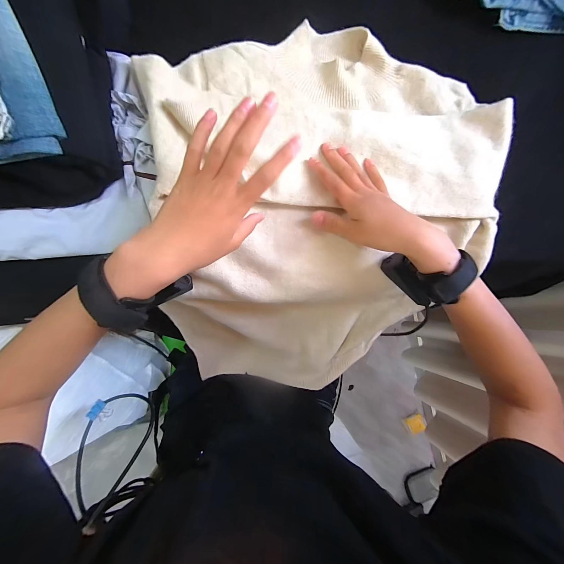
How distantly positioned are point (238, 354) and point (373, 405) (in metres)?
0.86

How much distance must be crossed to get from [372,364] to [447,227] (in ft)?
2.92

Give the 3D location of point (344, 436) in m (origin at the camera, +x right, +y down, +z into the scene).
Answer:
(0.256, 0.626, 0.986)

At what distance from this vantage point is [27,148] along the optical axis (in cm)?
20.7

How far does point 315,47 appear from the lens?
31.0 centimetres

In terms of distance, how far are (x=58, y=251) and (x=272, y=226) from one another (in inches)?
9.31

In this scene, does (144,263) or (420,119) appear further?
(420,119)

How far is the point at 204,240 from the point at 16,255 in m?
0.23

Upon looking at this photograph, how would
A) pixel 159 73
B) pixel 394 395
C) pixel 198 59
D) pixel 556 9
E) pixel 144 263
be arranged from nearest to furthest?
1. pixel 144 263
2. pixel 159 73
3. pixel 198 59
4. pixel 556 9
5. pixel 394 395

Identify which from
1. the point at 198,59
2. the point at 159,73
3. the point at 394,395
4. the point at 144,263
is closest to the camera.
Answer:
the point at 144,263

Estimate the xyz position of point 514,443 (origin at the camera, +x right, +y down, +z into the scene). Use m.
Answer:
(0.202, 0.140, 0.211)

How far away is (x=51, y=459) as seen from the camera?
387 millimetres

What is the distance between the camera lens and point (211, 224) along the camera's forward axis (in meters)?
0.20

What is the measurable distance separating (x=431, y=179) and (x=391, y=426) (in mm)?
1070

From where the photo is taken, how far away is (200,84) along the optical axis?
0.29 metres

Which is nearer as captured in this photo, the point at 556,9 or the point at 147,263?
the point at 147,263

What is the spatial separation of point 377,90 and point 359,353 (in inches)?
15.53

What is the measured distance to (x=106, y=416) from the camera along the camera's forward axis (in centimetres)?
43.2

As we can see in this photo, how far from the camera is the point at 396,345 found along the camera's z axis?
106.7 centimetres

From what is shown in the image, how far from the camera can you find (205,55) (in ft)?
0.94

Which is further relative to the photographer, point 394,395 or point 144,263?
point 394,395

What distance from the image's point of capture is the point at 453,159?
29.5cm

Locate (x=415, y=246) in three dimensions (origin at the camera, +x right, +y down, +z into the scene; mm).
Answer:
(130, -34, 235)
